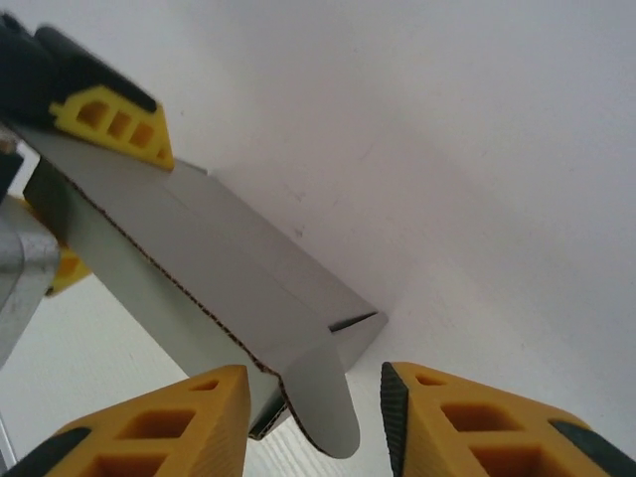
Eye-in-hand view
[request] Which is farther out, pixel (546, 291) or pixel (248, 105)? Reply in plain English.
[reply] From the camera's viewpoint, the farther of pixel (546, 291) and pixel (248, 105) is pixel (248, 105).
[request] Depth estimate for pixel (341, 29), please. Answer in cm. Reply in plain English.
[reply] The scene depth at pixel (341, 29) is 24.6 centimetres.
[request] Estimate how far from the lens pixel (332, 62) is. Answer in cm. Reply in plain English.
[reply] The camera's distance to pixel (332, 62) comes out to 24.4 centimetres.
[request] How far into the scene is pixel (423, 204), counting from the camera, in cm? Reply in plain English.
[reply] Pixel (423, 204) is at a depth of 21.4 centimetres.
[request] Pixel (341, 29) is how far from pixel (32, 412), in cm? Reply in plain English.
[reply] Measured point to point, pixel (32, 412) and pixel (341, 29) are 33.0 centimetres apart.
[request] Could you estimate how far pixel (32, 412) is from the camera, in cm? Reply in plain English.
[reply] Pixel (32, 412) appears at a camera distance of 26.4 centimetres.
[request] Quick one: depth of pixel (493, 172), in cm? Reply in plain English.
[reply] From the lens, pixel (493, 172) is about 20.6 centimetres away.
